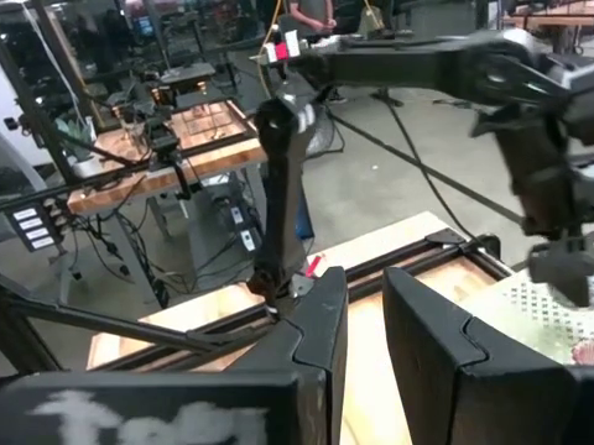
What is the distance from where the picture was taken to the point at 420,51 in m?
0.371

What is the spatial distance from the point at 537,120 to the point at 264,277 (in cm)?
45.5

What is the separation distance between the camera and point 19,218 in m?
1.566

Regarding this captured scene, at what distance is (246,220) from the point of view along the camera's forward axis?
2228 millimetres

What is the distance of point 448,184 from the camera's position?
2.720 meters

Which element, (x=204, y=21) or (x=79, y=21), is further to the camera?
(x=204, y=21)

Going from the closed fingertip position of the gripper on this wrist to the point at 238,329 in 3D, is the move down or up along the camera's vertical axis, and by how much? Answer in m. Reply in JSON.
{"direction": "down", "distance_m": 0.170}

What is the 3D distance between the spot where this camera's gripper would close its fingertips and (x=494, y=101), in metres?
0.312

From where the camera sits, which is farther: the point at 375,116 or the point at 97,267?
the point at 375,116

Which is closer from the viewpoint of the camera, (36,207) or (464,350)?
(464,350)

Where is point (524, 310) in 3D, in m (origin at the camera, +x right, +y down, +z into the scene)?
(0.270, 0.105, 0.456)

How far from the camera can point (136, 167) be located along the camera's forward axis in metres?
1.627

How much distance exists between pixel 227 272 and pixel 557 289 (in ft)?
5.647

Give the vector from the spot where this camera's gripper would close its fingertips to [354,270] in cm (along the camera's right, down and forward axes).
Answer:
(9.4, 7.5, 67.8)

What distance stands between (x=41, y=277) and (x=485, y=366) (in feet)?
10.126

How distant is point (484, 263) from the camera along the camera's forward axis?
73.1cm

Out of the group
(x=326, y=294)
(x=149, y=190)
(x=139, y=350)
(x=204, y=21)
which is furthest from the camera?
(x=204, y=21)

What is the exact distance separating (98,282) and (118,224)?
1.063m

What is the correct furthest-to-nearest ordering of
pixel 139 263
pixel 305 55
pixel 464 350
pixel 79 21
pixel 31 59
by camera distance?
pixel 79 21, pixel 31 59, pixel 139 263, pixel 305 55, pixel 464 350

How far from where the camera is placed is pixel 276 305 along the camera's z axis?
70.5 centimetres

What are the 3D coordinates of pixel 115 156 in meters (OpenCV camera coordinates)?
(-0.711, -0.262, 1.658)

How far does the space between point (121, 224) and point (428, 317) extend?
1692 millimetres

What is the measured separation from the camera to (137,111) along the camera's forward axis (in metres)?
1.517

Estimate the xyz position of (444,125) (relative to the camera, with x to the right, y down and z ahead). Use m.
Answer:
(1.406, -0.924, 3.706)

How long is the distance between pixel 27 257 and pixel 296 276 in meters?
2.887

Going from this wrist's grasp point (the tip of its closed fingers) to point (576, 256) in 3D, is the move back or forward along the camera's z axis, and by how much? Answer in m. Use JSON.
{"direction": "forward", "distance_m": 0.248}

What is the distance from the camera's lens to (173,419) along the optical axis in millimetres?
35
